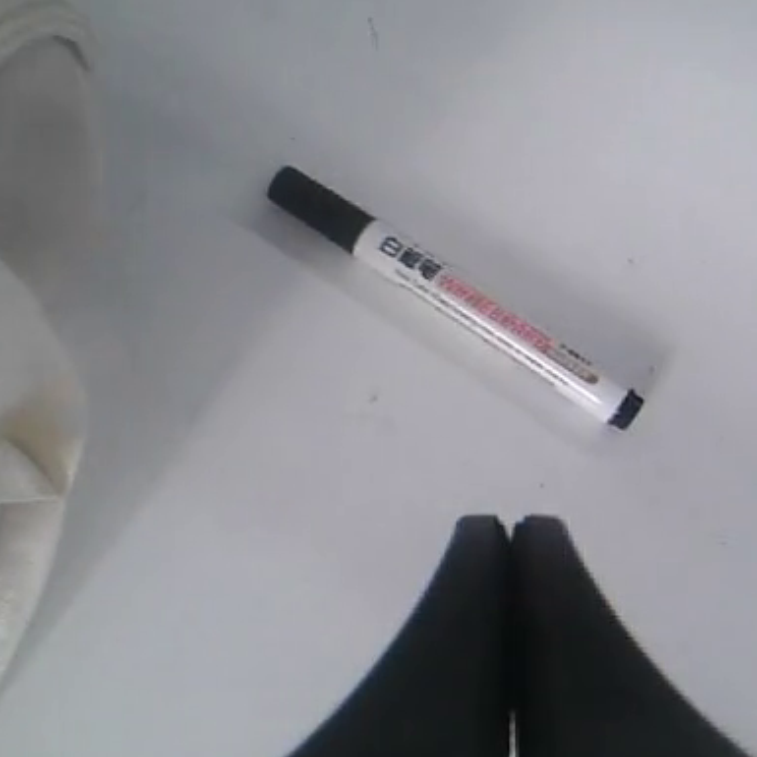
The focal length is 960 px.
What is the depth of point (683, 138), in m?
0.37
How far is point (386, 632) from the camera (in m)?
0.27
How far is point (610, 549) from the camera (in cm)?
28.9
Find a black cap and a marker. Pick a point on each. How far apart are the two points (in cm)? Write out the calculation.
Black cap: pixel (309, 201), depth ≈ 31.0 cm
Marker: pixel (406, 264), depth ≈ 30.5 cm
Offset in the image plane ≈ 3.7 cm
Depth offset = 31.0 − 30.5 = 0.5 cm
Total distance = √(offset in the image plane² + depth offset²) = √(3.7² + 0.5²) = 3.7 cm
